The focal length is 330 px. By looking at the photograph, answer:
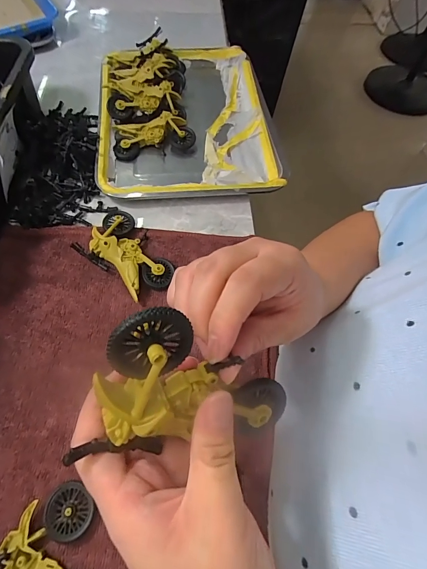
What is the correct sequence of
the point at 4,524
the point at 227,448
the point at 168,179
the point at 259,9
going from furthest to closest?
the point at 259,9 → the point at 168,179 → the point at 4,524 → the point at 227,448

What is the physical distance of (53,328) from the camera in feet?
1.093

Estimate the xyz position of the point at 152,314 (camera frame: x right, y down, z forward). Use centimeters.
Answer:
(-2.6, 1.2, 13.7)

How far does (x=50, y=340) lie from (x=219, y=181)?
292 mm

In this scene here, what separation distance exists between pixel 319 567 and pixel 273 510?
0.042 m

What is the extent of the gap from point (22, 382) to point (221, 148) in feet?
1.294

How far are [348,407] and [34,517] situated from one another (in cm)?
24.9

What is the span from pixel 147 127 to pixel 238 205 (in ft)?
0.599

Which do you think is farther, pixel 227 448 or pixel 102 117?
pixel 102 117

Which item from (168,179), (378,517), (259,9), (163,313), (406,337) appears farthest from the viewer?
(259,9)

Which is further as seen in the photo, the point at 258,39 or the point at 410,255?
the point at 258,39

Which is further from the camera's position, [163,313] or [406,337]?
[406,337]

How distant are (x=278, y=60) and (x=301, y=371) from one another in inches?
54.08

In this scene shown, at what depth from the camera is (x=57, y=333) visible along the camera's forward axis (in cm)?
33.1

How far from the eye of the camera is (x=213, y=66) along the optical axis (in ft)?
1.929

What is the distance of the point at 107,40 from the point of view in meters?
0.620

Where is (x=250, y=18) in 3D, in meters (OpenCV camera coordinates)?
(0.125, -0.927, 1.093)

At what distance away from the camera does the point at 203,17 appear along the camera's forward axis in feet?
2.237

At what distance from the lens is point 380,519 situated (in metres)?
0.186

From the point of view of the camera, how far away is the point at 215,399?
6.24 inches

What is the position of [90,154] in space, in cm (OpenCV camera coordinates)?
(-16.9, -17.7, 42.2)

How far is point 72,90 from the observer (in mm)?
522

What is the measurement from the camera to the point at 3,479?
27.4 centimetres
